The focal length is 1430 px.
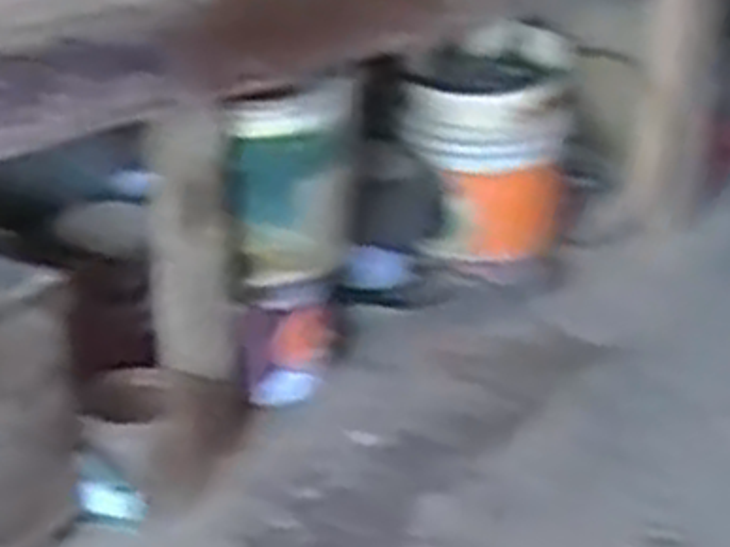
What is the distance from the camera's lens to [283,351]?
51.88 inches

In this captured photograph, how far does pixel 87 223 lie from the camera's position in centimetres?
132.1

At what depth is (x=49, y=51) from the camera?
96.6 cm

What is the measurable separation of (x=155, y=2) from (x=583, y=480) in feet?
1.777

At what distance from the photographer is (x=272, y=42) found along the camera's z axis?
1.103 m

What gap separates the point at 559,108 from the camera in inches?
58.08

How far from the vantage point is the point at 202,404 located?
4.273 feet

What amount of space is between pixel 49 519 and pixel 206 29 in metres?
0.409

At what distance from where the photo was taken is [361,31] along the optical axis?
1192mm

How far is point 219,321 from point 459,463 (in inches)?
9.50

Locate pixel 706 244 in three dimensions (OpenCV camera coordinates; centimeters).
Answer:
(38.0, -3.3, 159.5)

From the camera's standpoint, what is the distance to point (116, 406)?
3.787 feet

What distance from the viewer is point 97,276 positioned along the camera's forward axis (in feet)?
4.140

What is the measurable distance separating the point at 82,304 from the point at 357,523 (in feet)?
1.000

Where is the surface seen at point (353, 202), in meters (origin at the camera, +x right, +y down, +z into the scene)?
(-0.010, -0.066, 1.314)

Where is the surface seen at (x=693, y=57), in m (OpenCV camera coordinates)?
(0.369, -0.243, 1.600)
